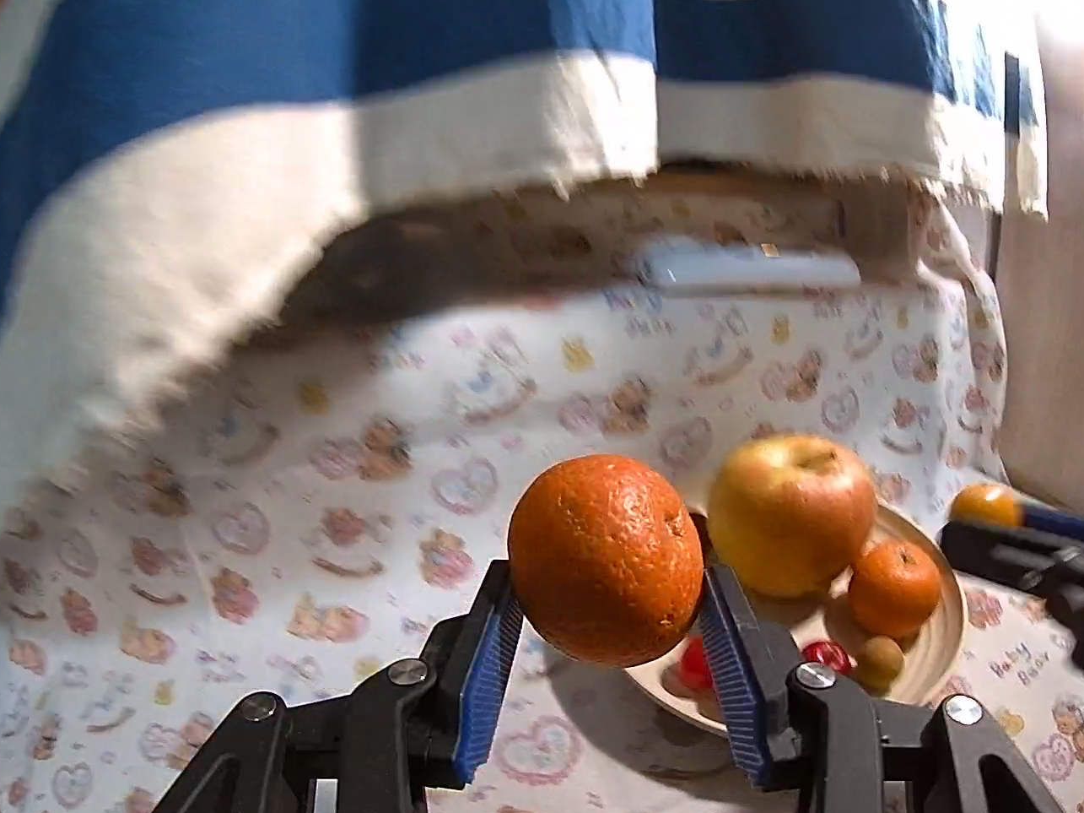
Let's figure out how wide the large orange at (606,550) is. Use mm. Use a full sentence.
The real-world width of the large orange at (606,550) is close to 41 millimeters.
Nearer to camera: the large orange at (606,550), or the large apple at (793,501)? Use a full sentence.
For the large orange at (606,550) versus the large apple at (793,501), closer to the camera is the large orange.
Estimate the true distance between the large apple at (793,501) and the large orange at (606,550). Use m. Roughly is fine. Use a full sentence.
The large orange at (606,550) lies at a distance from the large apple at (793,501) of about 0.15 meters.
